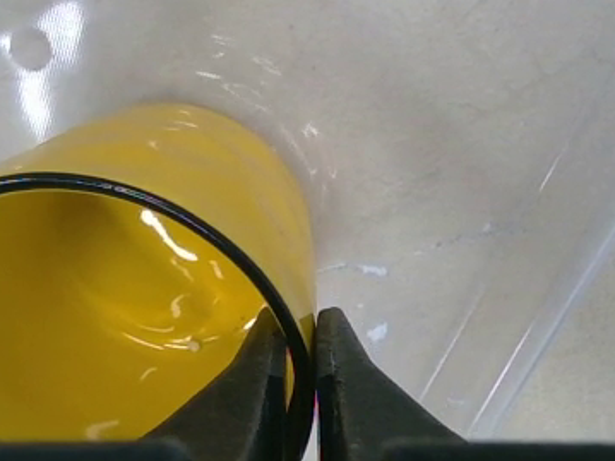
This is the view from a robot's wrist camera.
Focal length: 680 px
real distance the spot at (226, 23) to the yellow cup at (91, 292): 8.4 centimeters
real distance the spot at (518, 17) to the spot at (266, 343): 11.9 centimeters
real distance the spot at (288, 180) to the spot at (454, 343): 7.6 centimeters
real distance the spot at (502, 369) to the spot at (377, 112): 9.4 centimeters
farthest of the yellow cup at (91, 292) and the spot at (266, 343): the yellow cup at (91, 292)
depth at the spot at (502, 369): 21.8 centimeters
